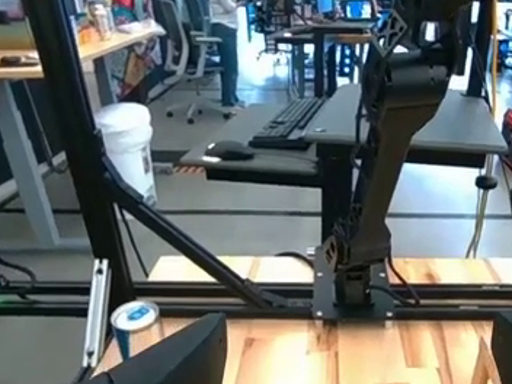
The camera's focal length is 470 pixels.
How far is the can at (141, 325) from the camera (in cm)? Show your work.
Actual span ≈ 4.8 cm
Edges: (115, 334), (158, 320)
Span in the image = √((158 - 115)² + (334 - 320)²) = 45 px
Depth = focal length · actual span / span in the image = 470 · 4.8 / 45 = 50.1 cm
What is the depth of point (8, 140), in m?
2.214
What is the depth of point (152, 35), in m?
3.269
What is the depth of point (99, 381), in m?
0.070
